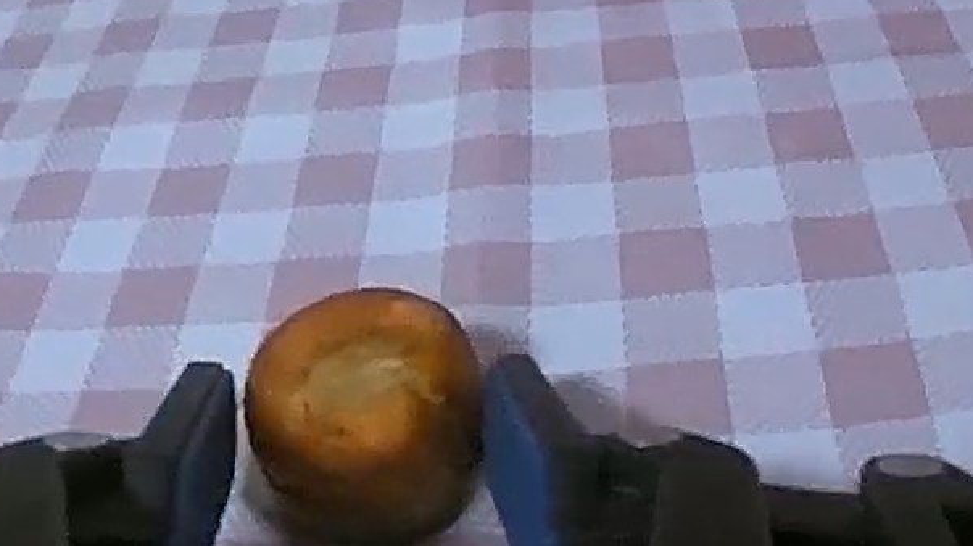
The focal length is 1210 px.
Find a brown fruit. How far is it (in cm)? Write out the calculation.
Location: (368, 384)
Edge pixels: (363, 290), (363, 543)
Size in pixels = 543 - 290 = 253 px
Actual size ≈ 3.4 cm
Distance from the camera = focal length · actual size / size in pixels = 1210 · 3.4 / 253 = 16.3 cm
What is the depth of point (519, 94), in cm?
23.6
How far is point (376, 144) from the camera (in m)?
0.23
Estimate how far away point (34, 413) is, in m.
0.19
